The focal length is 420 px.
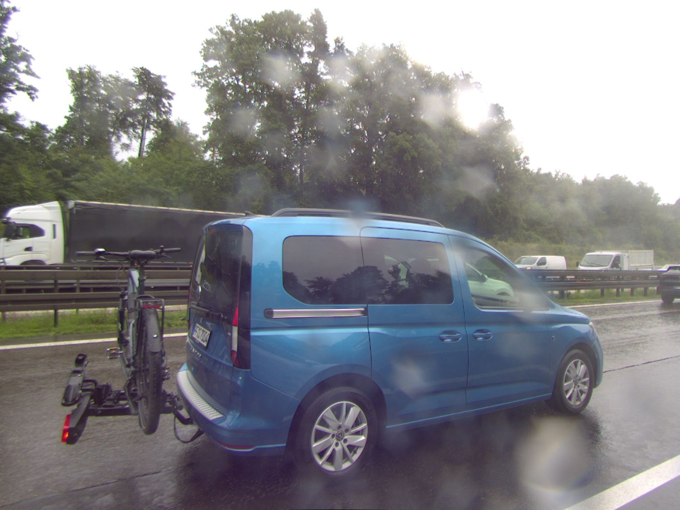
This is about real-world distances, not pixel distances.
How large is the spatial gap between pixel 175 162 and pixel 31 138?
13.5 meters

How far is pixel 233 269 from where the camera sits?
2.54m

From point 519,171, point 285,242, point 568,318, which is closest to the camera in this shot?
point 285,242

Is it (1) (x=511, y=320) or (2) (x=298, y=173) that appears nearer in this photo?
(1) (x=511, y=320)

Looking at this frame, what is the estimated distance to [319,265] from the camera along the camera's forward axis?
9.85 feet

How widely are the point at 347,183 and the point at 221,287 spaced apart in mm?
57239

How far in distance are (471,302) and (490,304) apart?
0.88 feet

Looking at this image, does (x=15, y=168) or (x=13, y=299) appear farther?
(x=15, y=168)

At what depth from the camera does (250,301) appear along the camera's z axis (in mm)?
2520

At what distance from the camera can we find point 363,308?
292 centimetres

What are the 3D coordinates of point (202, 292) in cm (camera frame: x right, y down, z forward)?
(-80, 21, 243)

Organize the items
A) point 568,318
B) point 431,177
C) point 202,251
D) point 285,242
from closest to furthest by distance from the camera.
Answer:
point 202,251, point 285,242, point 568,318, point 431,177

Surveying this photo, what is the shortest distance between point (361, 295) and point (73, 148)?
68.9 metres

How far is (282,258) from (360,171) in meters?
46.1

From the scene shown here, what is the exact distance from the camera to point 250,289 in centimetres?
253

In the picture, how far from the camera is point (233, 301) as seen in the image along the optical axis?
2.49m

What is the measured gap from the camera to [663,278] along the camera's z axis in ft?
54.1

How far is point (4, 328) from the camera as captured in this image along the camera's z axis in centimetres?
800

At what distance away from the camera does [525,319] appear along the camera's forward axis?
12.5ft

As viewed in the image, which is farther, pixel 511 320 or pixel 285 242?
pixel 511 320

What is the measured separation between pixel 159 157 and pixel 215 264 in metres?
47.8

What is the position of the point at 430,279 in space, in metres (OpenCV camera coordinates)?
(0.71, 0.19, 3.31)

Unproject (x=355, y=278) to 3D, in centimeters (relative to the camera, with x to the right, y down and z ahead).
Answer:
(11, 16, 293)
